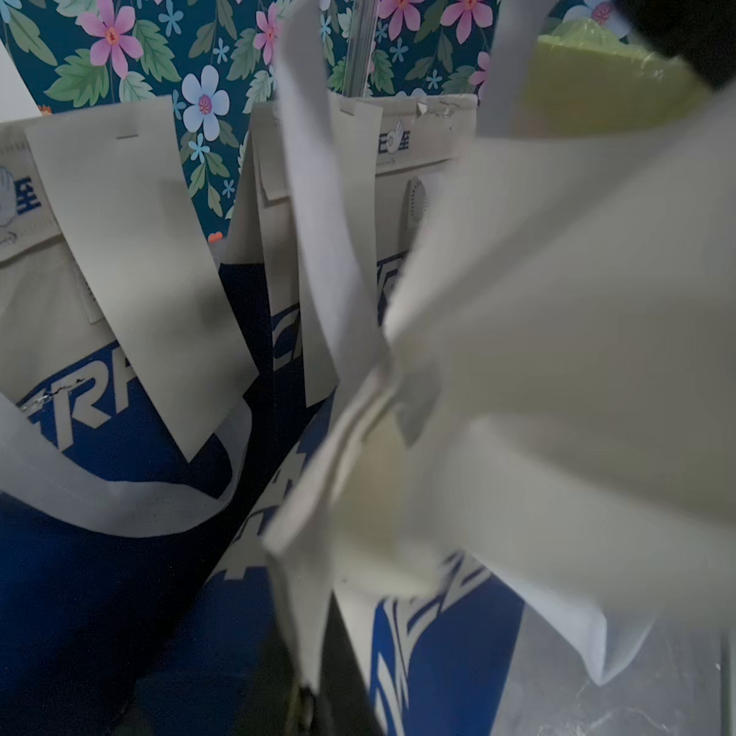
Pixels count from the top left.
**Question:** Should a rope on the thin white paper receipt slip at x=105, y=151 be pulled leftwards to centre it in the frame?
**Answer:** no

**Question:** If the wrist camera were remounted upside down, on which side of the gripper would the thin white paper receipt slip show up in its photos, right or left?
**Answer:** right

